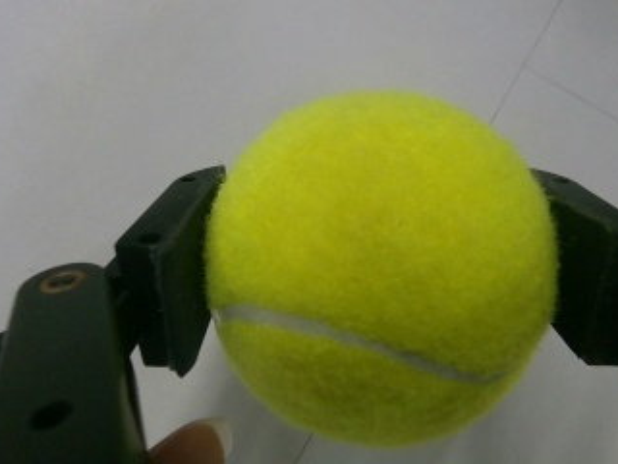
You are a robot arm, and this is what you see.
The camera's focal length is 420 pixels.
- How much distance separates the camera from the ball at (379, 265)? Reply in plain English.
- The camera sees the ball at (379, 265) at a depth of 0.065 metres.
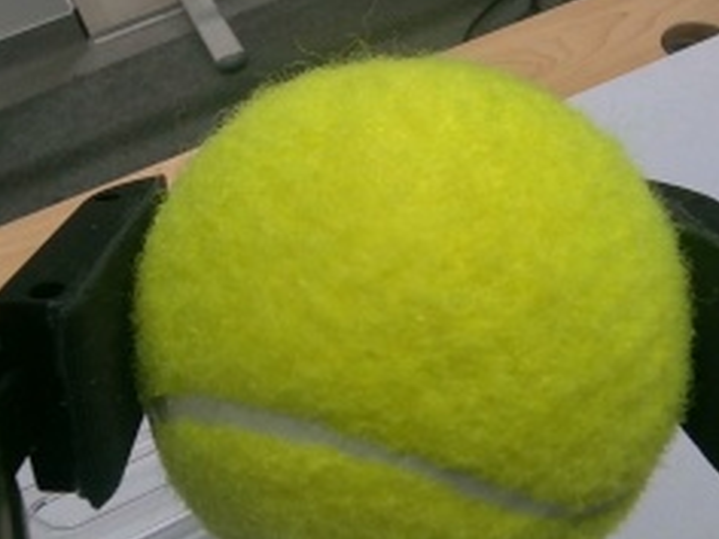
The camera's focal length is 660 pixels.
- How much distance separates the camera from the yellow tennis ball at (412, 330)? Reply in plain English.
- The camera sees the yellow tennis ball at (412, 330) at a depth of 0.064 metres.
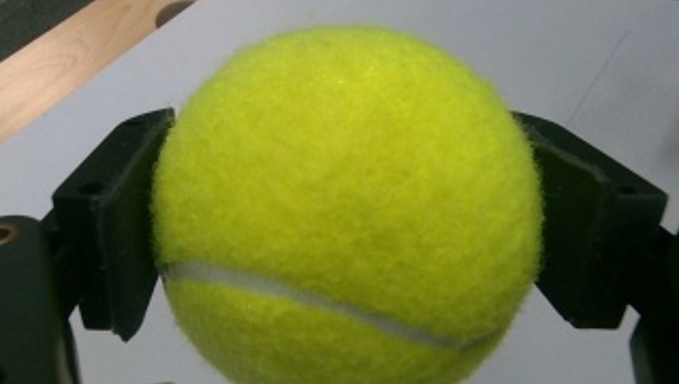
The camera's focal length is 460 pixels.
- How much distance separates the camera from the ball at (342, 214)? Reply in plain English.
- The camera sees the ball at (342, 214) at a depth of 0.065 metres.
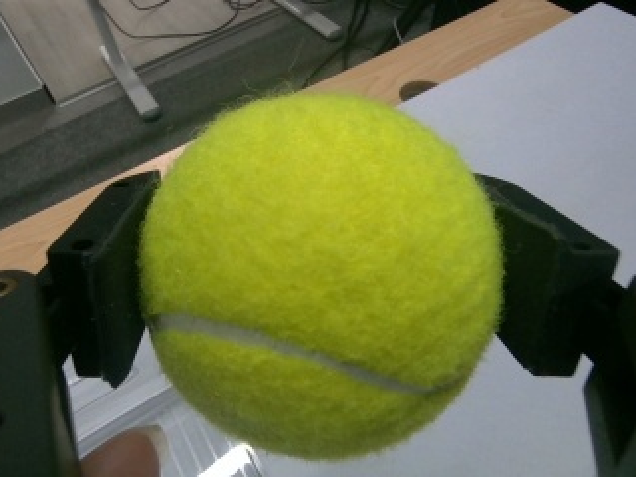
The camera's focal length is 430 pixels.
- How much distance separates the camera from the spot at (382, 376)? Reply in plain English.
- The camera sees the spot at (382, 376) at a depth of 0.068 metres.
